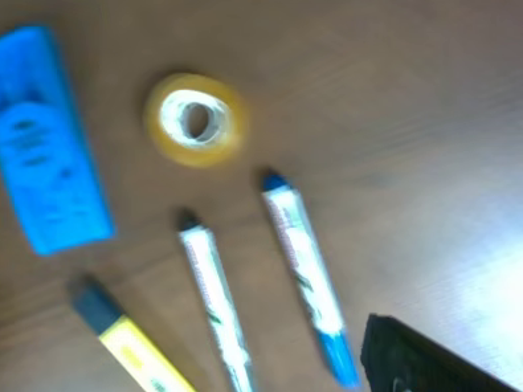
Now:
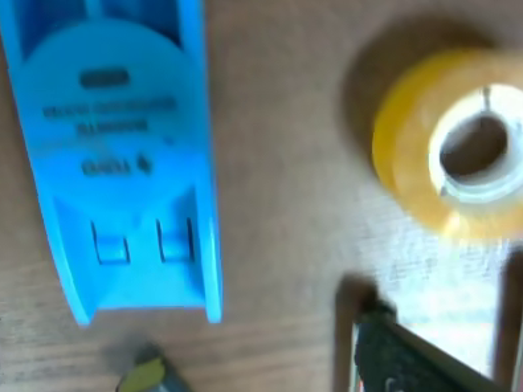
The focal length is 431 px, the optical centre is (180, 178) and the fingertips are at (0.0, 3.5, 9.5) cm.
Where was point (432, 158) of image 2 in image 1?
[167, 128]
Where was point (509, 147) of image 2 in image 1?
[209, 116]
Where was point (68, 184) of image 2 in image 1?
[18, 173]
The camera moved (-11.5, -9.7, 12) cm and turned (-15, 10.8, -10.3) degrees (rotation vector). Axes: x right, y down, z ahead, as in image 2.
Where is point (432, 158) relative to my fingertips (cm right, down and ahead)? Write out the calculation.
Same point in image 1: (167, 128)
Lens distortion: small
Corrected for the turn = (167, 128) rotated by (15, -10.8, 10.3) degrees = (101, -5)
Parallax in x = 101 - 432 = -331 px
Pixels from centre = 101 - 180 = -79 px
Depth = (focal length × move right - pixels from centre × move ahead) / parallax = (431 × (-11.5) - (-79) × 12) / (-331) = (-4956.5 - (-948)) / (-331) = -4008.5 / (-331) = 12.1 cm
Right of the camera = (x - centre x) × depth / focal length = (432 - 180) × 12.1 / 431 = 7.1 cm
Down from the camera = (y - centre y) × depth / focal length = (158 - 178) × 12.1 / 431 = -0.6 cm
Offset = (right, down, depth) - fingertips = (7.1, -0.6, 12.1) - (0.0, 3.5, 9.5) = (7.1, -4.1, 2.6) cm
Would the fingertips close on that exact spot? no
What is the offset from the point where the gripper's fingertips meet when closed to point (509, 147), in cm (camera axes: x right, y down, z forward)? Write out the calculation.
Same point in image 1: (209, 116)
Lens distortion: small
Corrected for the turn = (209, 116) rotated by (15, -10.8, 10.3) degrees = (149, -7)
Parallax in x = 149 - 509 = -360 px
Pixels from centre = 149 - 180 = -31 px
Depth = (focal length × move right - pixels from centre × move ahead) / parallax = (431 × (-11.5) - (-31) × 12) / (-360) = (-4956.5 - (-372)) / (-360) = -4584.5 / (-360) = 12.7 cm
Right of the camera = (x - centre x) × depth / focal length = (509 - 180) × 12.7 / 431 = 9.7 cm
Down from the camera = (y - centre y) × depth / focal length = (147 - 178) × 12.7 / 431 = -0.9 cm
Offset = (right, down, depth) - fingertips = (9.7, -0.9, 12.7) - (0.0, 3.5, 9.5) = (9.7, -4.4, 3.2) cm
Would the fingertips close on that exact spot? no
